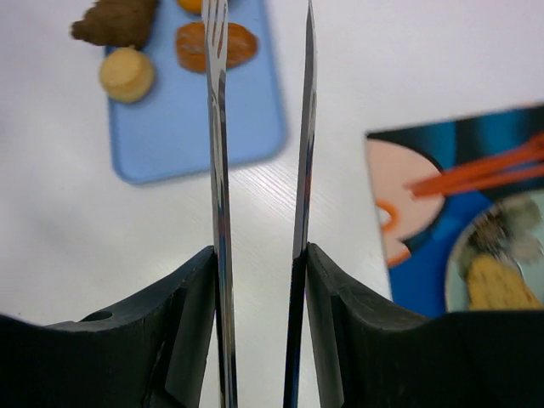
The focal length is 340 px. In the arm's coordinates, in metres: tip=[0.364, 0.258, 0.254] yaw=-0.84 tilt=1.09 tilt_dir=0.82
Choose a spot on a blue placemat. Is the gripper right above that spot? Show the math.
Blue placemat: at (159, 132)
Where the gripper would land: (306, 265)
Offset right in the picture ≈ -0.178 m
Offset up in the picture ≈ 0.167 m
Picture right, in the arm's axes = (cos(yaw), sin(yaw)) = (cos(-0.84), sin(-0.84)) = (0.667, -0.745)
Picture up, in the arm's axes = (-sin(yaw), cos(yaw)) = (0.745, 0.667)
Move = offset right × picture right + offset up × picture up = -0.178 × (0.667, -0.745) + 0.167 × (0.745, 0.667) = (0.006, 0.244) m
Target = tip + move = (0.364, 0.258) + (0.006, 0.244) = (0.370, 0.502) m
Distance to move = √(0.006² + 0.244²) = 0.244 m
Lined up (within 0.02 m)? 0.244 ≥ 0.02, so no
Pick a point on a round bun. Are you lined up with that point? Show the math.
Round bun: at (127, 70)
Where the gripper would land: (306, 265)
Offset right in the picture ≈ -0.200 m
Offset up in the picture ≈ 0.230 m
Picture right, in the arm's axes = (cos(yaw), sin(yaw)) = (cos(-0.84), sin(-0.84)) = (0.667, -0.745)
Picture up, in the arm's axes = (-sin(yaw), cos(yaw)) = (0.745, 0.667)
Move = offset right × picture right + offset up × picture up = -0.200 × (0.667, -0.745) + 0.230 × (0.745, 0.667) = (0.038, 0.302) m
Target = tip + move = (0.364, 0.258) + (0.038, 0.302) = (0.402, 0.560) m
Distance to move = √(0.038² + 0.302²) = 0.304 m
Lined up (within 0.02 m)? 0.304 ≥ 0.02, so no
